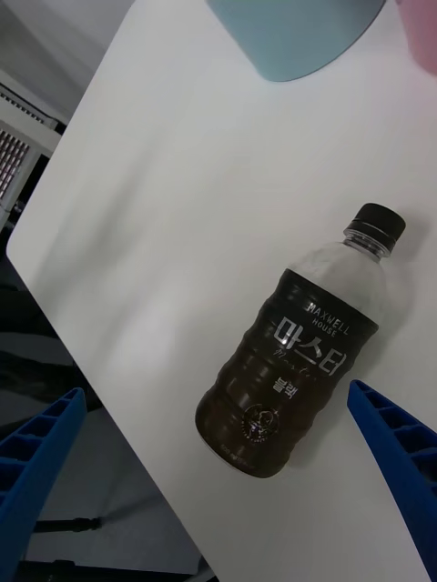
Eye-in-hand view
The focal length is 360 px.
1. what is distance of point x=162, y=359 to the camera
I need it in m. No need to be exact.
Depth: 0.37 m.
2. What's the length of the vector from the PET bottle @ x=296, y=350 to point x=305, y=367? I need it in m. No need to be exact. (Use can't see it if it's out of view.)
It comes to 0.01 m.
